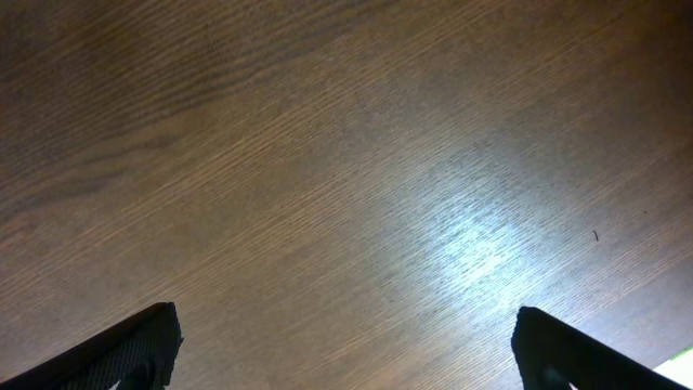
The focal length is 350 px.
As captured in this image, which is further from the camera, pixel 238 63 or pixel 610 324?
pixel 610 324

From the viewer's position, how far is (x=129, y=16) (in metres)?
0.187

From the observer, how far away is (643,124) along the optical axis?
248mm

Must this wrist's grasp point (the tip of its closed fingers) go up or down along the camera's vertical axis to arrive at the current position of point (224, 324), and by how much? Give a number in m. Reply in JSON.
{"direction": "down", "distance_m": 0.055}

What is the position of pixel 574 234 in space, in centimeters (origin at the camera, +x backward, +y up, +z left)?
(-26.3, -3.1, -17.4)

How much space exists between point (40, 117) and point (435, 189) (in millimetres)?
238

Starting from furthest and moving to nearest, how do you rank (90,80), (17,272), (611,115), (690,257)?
(690,257) → (611,115) → (17,272) → (90,80)

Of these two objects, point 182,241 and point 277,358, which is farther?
point 277,358

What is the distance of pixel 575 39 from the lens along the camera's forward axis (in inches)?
8.88

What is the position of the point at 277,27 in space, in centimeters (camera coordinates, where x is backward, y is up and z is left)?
(-19.9, 9.4, 3.7)

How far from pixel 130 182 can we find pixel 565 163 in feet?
0.944

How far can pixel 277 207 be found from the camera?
0.225 meters

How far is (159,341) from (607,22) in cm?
29.7

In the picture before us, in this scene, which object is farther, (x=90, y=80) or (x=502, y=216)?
(x=502, y=216)

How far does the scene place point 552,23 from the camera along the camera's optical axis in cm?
22.1

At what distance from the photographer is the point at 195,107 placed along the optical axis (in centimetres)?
20.3

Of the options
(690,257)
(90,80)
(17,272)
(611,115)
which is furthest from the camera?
(690,257)

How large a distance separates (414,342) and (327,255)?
0.101 m

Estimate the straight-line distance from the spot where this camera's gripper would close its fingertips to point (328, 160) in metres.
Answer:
0.139

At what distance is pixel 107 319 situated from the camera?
0.229 metres

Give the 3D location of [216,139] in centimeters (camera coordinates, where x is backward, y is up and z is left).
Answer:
(-20.9, 3.2, 7.6)

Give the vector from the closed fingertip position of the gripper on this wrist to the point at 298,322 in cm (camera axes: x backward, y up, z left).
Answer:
(-15.4, -5.6, 3.2)

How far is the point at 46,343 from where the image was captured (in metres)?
0.228

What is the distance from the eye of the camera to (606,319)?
287 mm

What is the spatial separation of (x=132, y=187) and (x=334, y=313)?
155 millimetres

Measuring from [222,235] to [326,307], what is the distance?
8.8 cm

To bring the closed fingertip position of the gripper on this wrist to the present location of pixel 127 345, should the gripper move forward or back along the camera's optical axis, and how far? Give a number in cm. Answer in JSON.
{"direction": "back", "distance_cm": 2.1}
